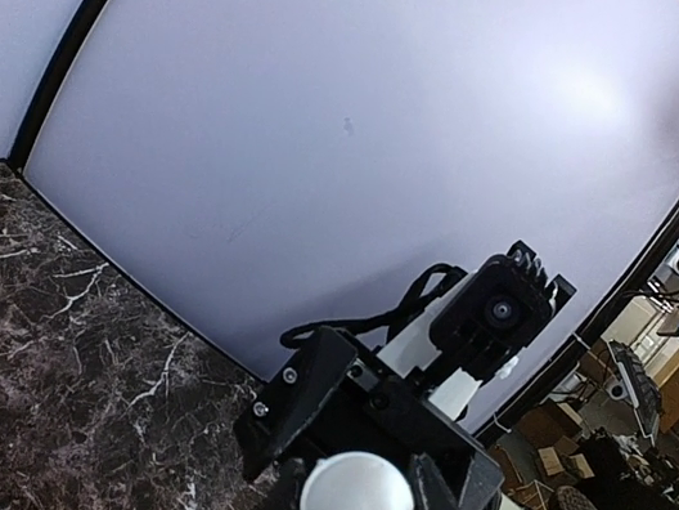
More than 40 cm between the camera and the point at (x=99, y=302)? yes
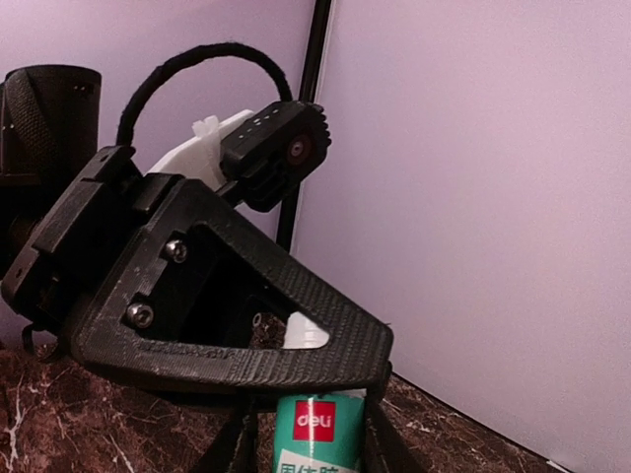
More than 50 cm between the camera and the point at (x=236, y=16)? yes
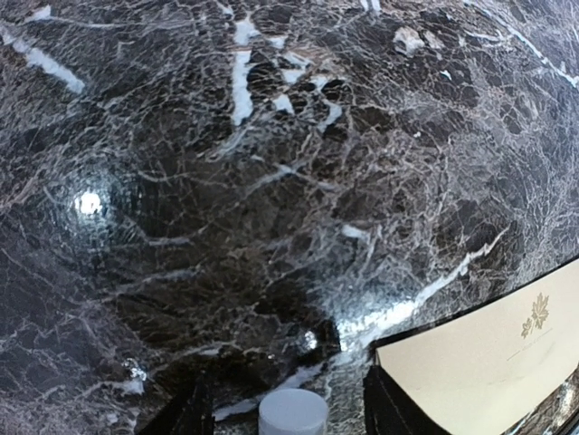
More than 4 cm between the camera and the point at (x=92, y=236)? yes
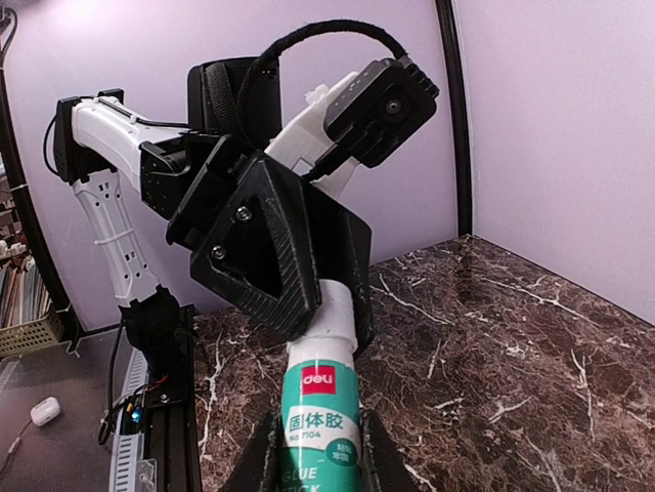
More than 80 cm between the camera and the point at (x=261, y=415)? no
